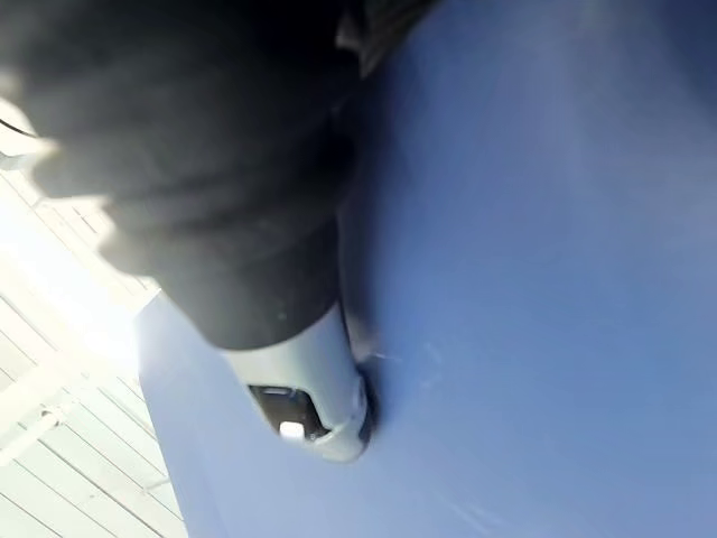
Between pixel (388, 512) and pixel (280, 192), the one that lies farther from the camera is pixel (388, 512).
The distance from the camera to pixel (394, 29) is 2 in.
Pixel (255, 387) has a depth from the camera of 3 in.
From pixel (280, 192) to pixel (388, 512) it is 4 in.
